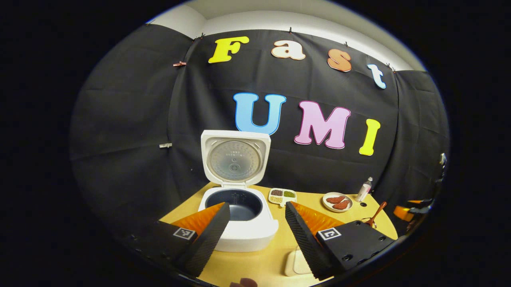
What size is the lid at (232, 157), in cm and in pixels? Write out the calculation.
Actual size ≈ 23.1 cm
Edge pixels: (202, 157), (267, 159)
Apparent size = √((267 - 202)² + (159 - 157)²) = 65 px
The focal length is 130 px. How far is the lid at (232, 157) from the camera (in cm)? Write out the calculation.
Distance = focal length × actual size / apparent size = 130 × 23.1 / 65 = 46.2 cm
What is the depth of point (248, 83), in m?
0.70
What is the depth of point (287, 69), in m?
0.65
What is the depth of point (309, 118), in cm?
69.8
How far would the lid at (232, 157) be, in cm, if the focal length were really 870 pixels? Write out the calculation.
Distance = focal length × actual size / apparent size = 870 × 23.1 / 65 = 309.2 cm
